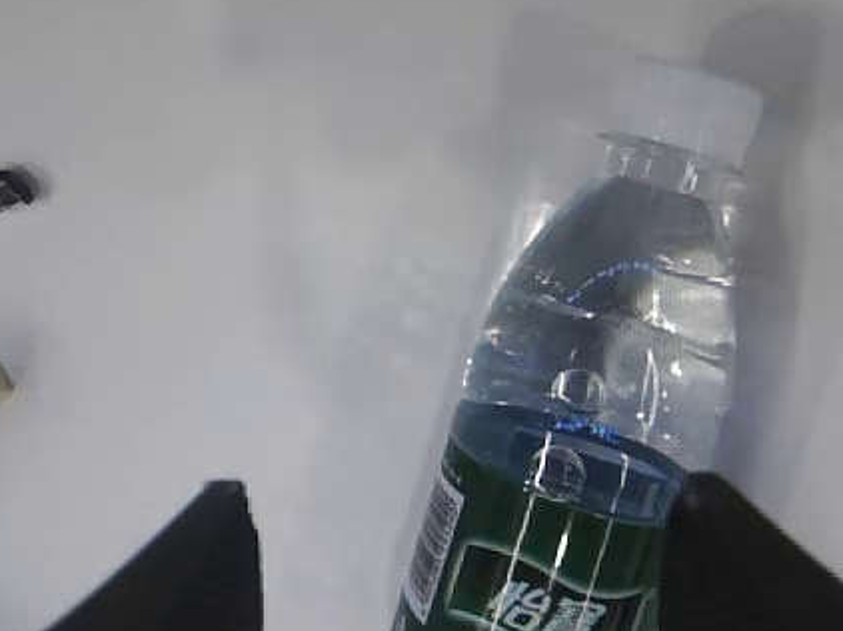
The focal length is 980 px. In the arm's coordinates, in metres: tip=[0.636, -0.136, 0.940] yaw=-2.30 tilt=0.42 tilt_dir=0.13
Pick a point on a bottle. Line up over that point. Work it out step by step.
Bottle: pixel (590, 498)
Going straight down, the gripper lands at: (581, 354)
Offset right in the picture ≈ 0.003 m
Offset up in the picture ≈ -0.029 m
Picture right, in the arm's axes = (cos(yaw), sin(yaw)) = (cos(-2.30), sin(-2.30)) = (-0.666, -0.746)
Picture up, in the arm's axes = (-sin(yaw), cos(yaw)) = (0.746, -0.666)
Move = offset right × picture right + offset up × picture up = 0.003 × (-0.666, -0.746) + (-0.029) × (0.746, -0.666) = (-0.024, 0.017) m
Goal = tip + move = (0.636, -0.136) + (-0.024, 0.017) = (0.612, -0.119) m
Length of the move = √((-0.024)² + 0.017²) = 0.029 m
Lined up already (within 0.02 m)? 0.029 ≥ 0.02, so no
